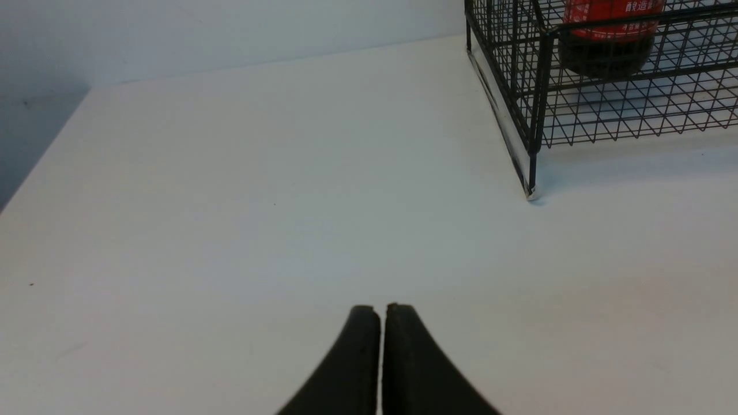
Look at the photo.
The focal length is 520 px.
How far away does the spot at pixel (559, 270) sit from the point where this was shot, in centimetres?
about 34.1 cm
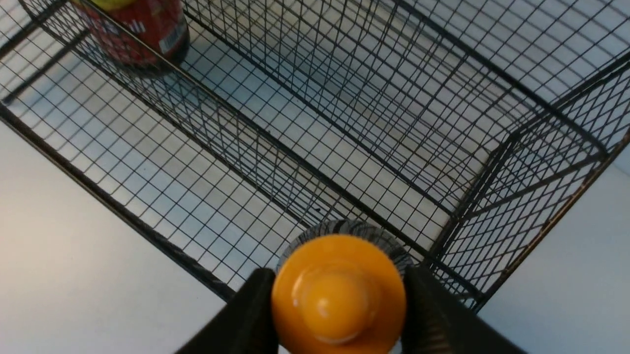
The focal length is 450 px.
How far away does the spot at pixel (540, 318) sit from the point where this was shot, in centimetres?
about 37.6 cm
